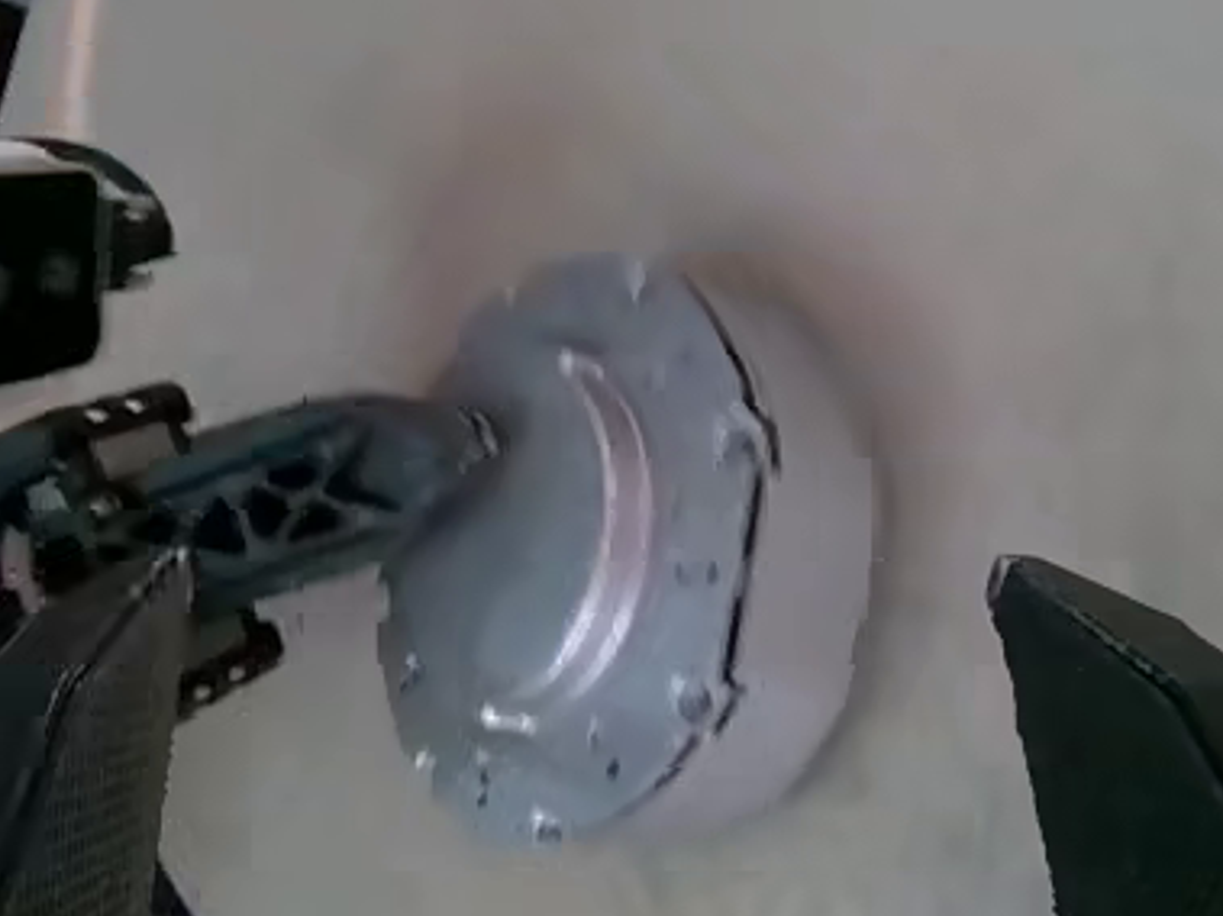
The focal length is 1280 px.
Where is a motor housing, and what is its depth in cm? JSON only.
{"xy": [795, 566], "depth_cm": 17.9}
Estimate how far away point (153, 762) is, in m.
0.09
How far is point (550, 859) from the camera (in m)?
0.23
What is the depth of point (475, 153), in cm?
31.1
